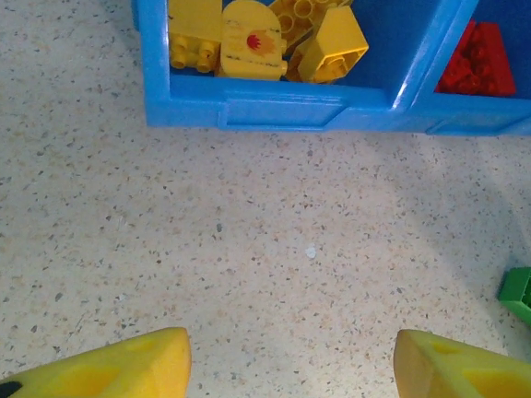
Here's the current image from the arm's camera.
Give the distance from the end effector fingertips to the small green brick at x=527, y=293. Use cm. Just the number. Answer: 25.9
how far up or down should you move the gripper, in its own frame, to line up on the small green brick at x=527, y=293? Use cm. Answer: down: 10.4
